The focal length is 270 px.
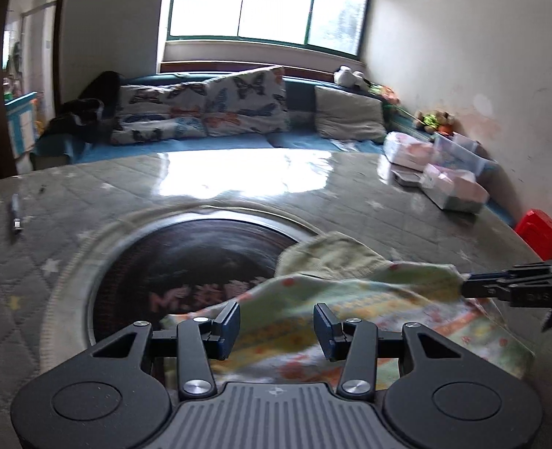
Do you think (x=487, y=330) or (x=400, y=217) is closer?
(x=487, y=330)

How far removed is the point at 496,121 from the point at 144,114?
230.3 centimetres

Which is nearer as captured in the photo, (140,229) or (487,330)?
(487,330)

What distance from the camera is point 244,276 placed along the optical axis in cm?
24.8

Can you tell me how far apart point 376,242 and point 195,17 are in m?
2.720

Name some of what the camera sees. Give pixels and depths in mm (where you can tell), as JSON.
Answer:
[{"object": "dark circular inset", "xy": [187, 263], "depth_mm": 252}, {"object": "pen", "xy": [17, 219]}]

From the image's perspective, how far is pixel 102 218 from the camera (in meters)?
0.289

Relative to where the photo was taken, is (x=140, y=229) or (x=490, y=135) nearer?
(x=140, y=229)

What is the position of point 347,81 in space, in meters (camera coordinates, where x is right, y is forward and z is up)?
(0.581, 1.978, 1.184)

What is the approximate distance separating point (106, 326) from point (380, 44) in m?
3.082

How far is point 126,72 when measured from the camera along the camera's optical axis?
58.69 inches

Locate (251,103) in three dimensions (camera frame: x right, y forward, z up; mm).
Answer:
(-160, 1694, 812)

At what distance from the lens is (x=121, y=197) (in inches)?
12.97

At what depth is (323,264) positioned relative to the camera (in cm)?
24.8

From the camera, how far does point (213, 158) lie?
0.462 meters

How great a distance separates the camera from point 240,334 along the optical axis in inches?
6.84

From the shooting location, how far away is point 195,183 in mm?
381

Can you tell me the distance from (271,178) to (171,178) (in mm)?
152
